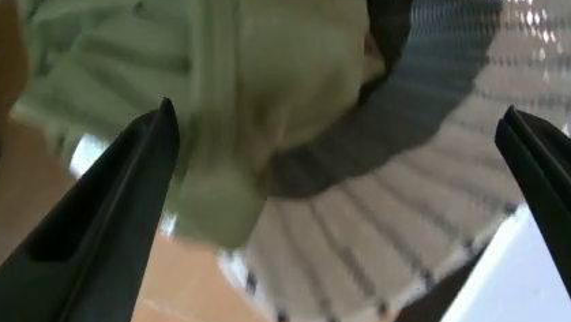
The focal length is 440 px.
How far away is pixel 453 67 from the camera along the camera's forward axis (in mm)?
452

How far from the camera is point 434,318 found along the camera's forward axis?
78.3 cm

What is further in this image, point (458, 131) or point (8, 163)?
point (8, 163)

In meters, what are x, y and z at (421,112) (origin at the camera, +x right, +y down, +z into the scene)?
(0.144, -0.051, 0.459)

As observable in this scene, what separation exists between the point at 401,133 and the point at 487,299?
0.432 metres

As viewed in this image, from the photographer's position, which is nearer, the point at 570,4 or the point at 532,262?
the point at 570,4

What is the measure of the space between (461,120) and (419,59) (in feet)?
0.457

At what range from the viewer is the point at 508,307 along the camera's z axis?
27.26 inches

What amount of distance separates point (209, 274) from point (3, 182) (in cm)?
30.8

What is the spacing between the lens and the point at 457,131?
0.397 meters

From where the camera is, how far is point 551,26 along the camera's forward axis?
350 mm

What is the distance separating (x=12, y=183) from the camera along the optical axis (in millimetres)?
572

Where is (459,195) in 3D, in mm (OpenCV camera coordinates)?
(134, 27, 332)

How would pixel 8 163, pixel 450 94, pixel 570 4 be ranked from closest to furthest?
pixel 570 4, pixel 450 94, pixel 8 163

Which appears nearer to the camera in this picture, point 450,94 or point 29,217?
point 450,94

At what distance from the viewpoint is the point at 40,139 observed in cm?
57.1

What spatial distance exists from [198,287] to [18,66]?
1.298ft

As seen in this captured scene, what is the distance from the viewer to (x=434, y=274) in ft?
0.918

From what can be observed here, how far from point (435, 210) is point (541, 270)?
475mm

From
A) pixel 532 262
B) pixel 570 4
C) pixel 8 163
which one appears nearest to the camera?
pixel 570 4

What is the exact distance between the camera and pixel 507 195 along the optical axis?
0.983ft

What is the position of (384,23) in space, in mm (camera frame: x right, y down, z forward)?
(135, -185, 583)

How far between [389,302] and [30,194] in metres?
0.500
